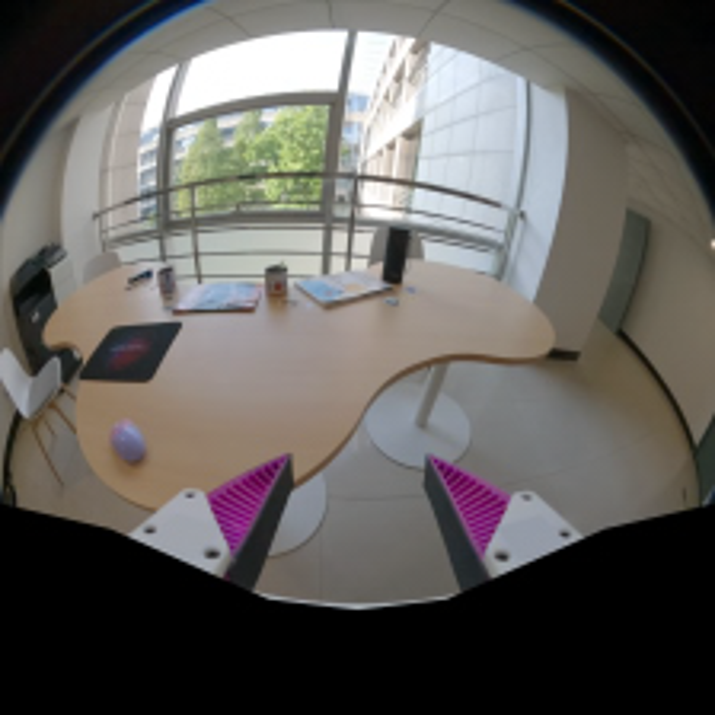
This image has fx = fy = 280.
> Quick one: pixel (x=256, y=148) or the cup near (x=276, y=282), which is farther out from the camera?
pixel (x=256, y=148)
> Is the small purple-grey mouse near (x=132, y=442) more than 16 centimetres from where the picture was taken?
yes
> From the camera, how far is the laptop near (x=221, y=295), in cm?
80.9
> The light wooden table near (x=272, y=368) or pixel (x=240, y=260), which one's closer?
light wooden table near (x=272, y=368)
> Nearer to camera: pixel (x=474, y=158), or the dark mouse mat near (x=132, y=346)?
dark mouse mat near (x=132, y=346)
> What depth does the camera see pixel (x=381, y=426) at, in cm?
138.1
